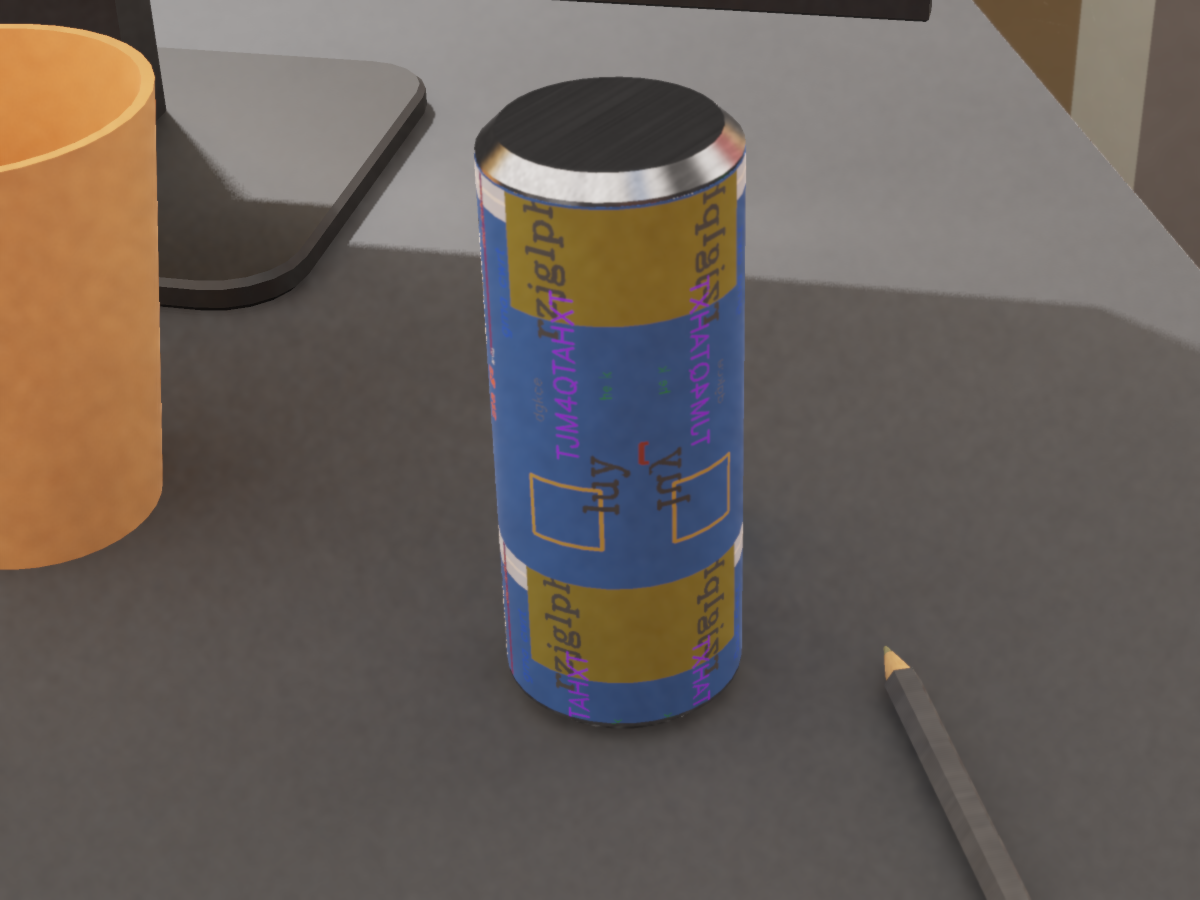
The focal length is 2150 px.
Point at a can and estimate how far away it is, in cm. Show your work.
Position in the image: (617, 392)
Edges: (610, 77), (610, 727)
Size in the image = 727 − 77 = 650 px
True size ≈ 13.9 cm
Depth = focal length × true size ÷ size in the image = 2150 × 13.9 ÷ 650 = 46.0 cm
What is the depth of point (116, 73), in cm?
52.0
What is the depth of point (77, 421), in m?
0.508
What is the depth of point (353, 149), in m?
0.703
